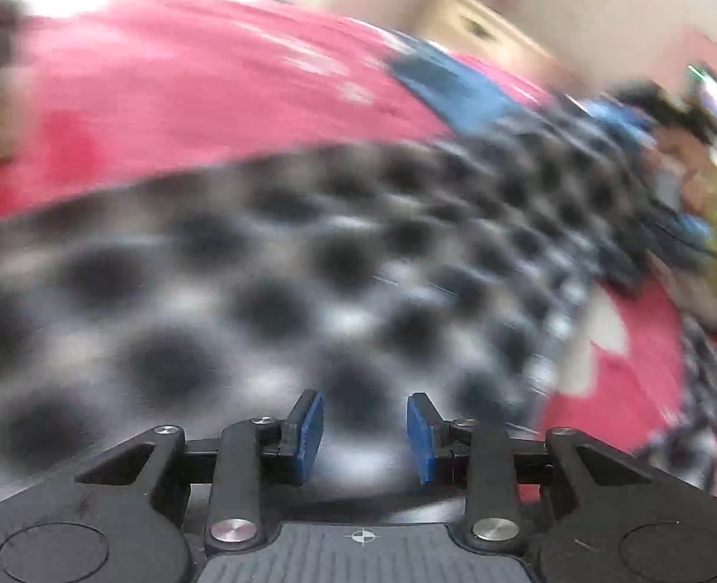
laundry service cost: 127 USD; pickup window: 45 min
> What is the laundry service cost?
The laundry service costs 127 USD.
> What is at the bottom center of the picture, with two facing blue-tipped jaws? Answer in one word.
Gripper
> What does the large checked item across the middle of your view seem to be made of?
It seems to be made of soft woven fabric.
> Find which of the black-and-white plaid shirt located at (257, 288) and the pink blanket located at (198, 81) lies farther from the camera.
pink blanket
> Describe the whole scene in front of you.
Your dark gripper with blue-tipped jaws is over a large black-and-white checked cloth. The cloth lies on a pink and red patterned fabric, with a smaller blue piece near the top and a blurry jumble of items at the right. The view is blurred, so the finer details are hard to make out.
